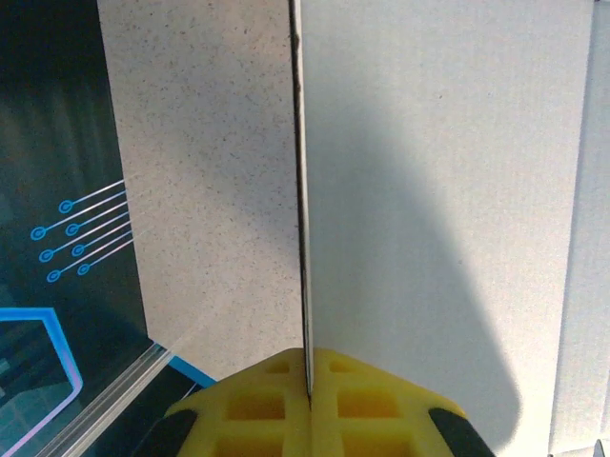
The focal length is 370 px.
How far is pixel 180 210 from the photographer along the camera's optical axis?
492 millimetres

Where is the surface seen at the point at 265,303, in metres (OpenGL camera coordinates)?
(-0.056, -0.097, -0.510)

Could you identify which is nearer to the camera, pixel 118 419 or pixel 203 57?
pixel 203 57

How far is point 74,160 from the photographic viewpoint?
1.445 feet

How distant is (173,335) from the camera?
688 millimetres

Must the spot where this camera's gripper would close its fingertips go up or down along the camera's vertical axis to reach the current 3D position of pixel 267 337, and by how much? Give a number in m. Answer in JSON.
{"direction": "down", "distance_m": 0.120}

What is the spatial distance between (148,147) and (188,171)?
0.063 metres

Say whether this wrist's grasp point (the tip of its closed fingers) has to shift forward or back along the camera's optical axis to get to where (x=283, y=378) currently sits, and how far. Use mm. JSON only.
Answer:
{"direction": "back", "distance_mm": 17}

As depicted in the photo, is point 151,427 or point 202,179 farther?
point 151,427

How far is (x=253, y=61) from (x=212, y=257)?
0.271 m

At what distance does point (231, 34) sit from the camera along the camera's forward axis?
0.332m

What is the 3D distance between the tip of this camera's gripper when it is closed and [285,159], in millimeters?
302

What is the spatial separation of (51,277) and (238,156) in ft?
1.007

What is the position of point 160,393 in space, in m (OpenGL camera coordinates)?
(-0.292, -0.323, -0.741)

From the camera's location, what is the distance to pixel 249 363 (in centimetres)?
61.0

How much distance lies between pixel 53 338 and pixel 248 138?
0.418 meters

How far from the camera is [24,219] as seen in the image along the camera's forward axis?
0.416 m

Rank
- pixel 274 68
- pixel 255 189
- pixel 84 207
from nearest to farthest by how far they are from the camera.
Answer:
pixel 274 68, pixel 255 189, pixel 84 207

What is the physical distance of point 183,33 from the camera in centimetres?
35.5

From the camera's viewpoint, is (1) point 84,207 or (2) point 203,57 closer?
(2) point 203,57

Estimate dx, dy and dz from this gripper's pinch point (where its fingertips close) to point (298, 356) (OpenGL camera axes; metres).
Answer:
(-0.003, 0.006, 0.009)

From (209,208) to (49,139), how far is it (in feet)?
0.609

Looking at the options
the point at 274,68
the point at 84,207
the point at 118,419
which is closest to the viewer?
the point at 274,68

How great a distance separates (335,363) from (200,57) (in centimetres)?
35.7

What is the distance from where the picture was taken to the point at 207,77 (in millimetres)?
368

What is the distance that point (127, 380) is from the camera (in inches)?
28.17

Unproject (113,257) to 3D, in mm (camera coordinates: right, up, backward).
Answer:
(-294, -38, -566)
